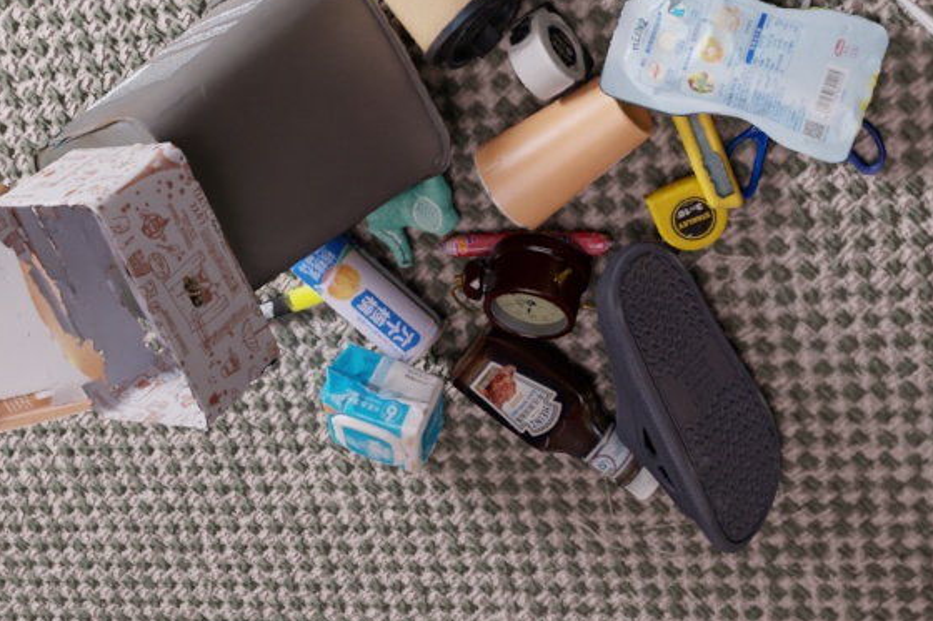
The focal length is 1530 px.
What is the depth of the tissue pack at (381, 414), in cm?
127.8
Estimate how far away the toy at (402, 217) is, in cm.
124.8
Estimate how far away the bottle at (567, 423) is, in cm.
127.8
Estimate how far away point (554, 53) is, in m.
1.12
